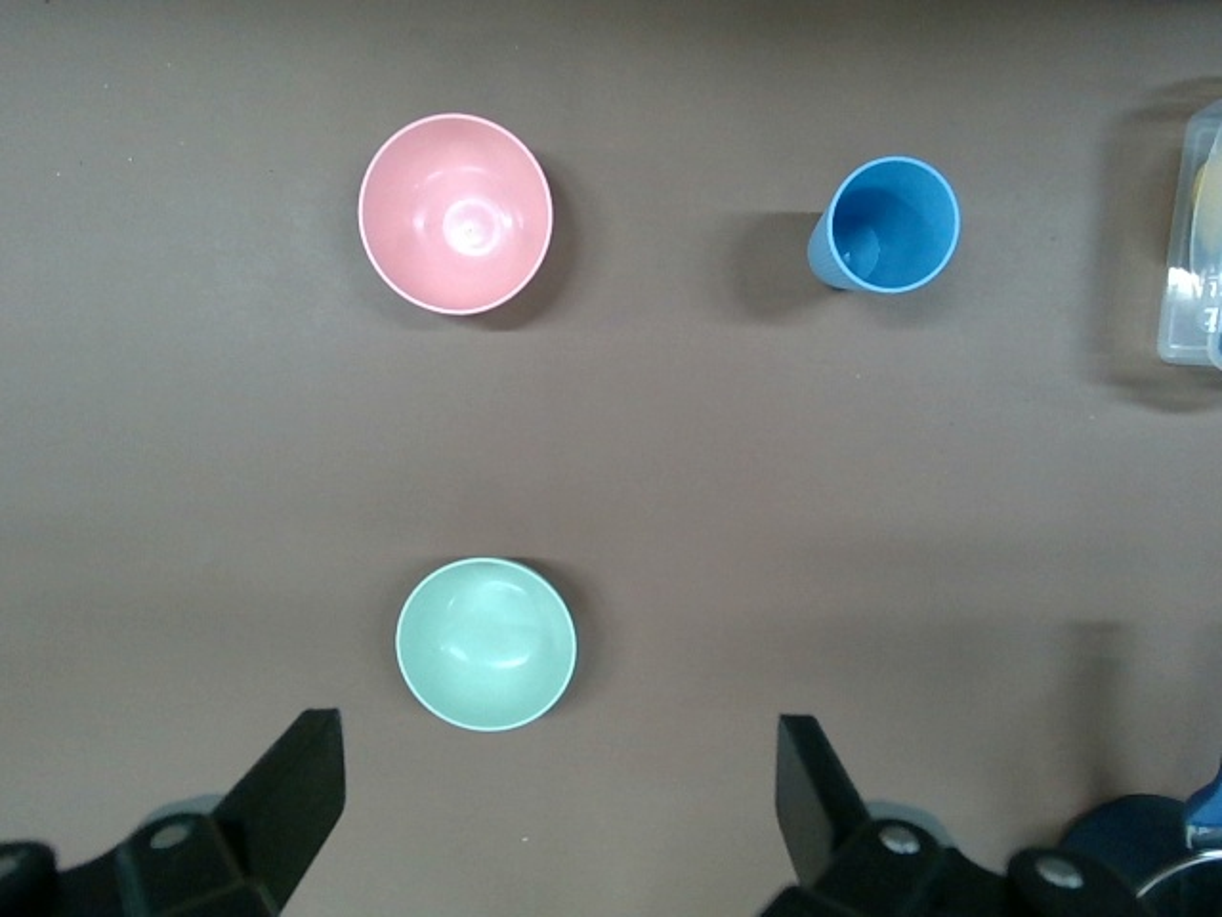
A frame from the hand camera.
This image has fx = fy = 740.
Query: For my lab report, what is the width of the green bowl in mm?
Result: 136 millimeters
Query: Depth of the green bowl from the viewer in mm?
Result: 596 millimeters
